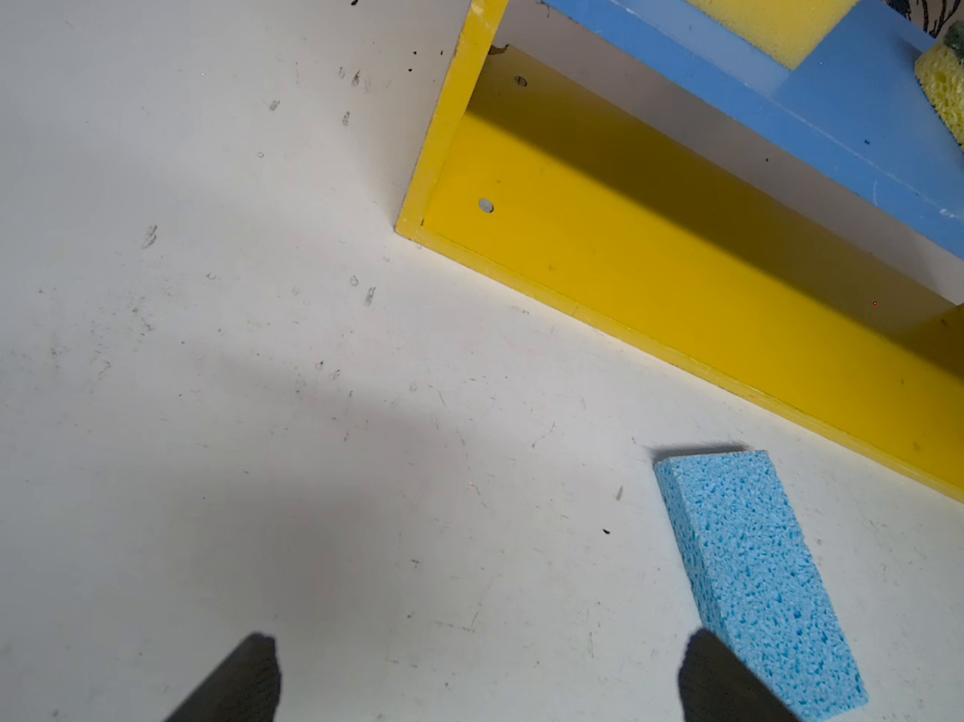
- Report the depth value at the blue sponge near x=762, y=598.
- about 25.1 cm
- Quick one: gripper-relative move to the smooth blue shelf board near x=848, y=113, all three components?
- right 15.4 cm, up 8.0 cm and forward 16.8 cm
- Could you work out how far sideways the hand needs to shift to line up with the blue sponge near x=762, y=598?
- right 14.2 cm
